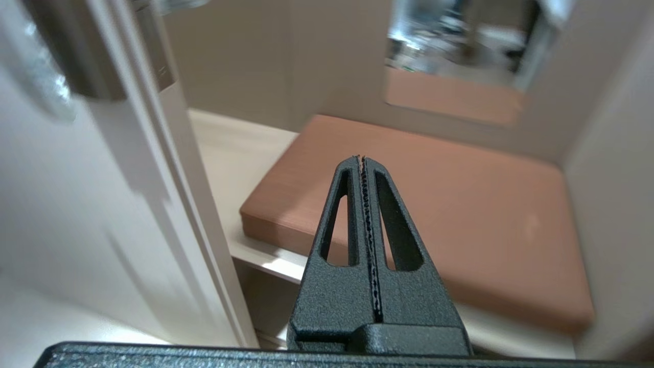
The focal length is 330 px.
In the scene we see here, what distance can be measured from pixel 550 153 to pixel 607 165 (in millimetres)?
204

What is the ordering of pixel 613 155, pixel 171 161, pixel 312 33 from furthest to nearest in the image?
pixel 312 33, pixel 613 155, pixel 171 161

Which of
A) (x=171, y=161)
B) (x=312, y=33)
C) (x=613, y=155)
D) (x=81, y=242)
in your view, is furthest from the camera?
(x=312, y=33)

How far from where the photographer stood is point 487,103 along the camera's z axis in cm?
82.0

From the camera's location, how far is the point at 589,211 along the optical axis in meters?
0.66

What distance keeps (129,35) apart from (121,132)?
141 millimetres

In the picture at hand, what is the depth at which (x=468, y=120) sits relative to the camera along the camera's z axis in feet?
2.82

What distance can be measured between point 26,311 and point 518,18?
1594 mm

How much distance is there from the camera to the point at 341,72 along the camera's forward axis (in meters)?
0.90

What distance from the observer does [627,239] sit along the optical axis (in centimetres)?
52.4

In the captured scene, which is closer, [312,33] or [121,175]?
[121,175]

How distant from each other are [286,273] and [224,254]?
6.02 inches

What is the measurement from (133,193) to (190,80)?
715 mm

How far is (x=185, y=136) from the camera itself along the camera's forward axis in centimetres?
43.5

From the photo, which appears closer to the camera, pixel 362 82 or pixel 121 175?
pixel 121 175

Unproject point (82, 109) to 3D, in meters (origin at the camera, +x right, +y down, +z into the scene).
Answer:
(-0.322, -0.097, 0.424)

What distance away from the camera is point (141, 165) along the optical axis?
45.8cm

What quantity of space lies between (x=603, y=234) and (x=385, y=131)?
53.0 cm

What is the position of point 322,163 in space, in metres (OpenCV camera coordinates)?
(-0.017, -0.051, 0.818)

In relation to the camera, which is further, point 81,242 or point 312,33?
point 312,33

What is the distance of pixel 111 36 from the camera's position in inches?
13.11

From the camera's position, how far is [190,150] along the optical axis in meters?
0.45

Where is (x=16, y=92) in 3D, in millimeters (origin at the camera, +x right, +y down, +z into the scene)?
(-433, -125, 452)
